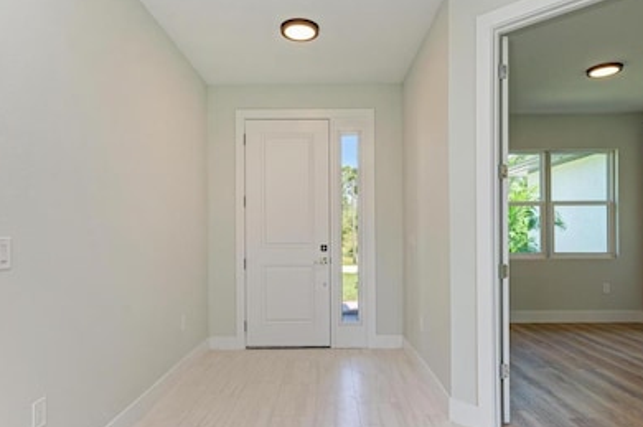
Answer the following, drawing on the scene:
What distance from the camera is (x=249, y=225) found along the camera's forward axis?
14.5 feet

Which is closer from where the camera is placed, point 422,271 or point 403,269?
point 422,271

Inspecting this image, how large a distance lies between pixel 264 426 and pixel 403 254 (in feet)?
7.21

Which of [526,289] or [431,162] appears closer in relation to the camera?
[431,162]

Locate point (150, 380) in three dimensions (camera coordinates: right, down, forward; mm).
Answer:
(-1065, 1045, 2906)

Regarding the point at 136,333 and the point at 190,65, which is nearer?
the point at 136,333

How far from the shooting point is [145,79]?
116 inches

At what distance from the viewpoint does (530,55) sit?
389 centimetres

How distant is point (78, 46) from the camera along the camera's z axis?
2.13m

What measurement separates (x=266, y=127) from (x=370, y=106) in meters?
0.99

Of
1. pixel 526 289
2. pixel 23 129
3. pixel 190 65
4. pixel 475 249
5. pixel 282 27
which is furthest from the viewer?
pixel 526 289

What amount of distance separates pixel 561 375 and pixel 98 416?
10.4ft

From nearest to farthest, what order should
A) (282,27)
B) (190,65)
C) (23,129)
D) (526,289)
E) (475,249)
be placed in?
(23,129), (475,249), (282,27), (190,65), (526,289)

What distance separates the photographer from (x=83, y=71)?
7.10 ft

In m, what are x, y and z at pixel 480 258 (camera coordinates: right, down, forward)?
(0.86, 0.24, 2.52)

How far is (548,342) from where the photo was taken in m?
4.64

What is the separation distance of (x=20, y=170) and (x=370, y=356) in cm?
310

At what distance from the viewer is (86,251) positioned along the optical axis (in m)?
2.17

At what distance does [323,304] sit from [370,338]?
533 millimetres

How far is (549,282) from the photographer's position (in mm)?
5674

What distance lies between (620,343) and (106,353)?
15.0 ft

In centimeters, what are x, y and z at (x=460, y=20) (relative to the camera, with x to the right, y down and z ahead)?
(79, -108, 271)

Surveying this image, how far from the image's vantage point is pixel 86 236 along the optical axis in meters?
2.18
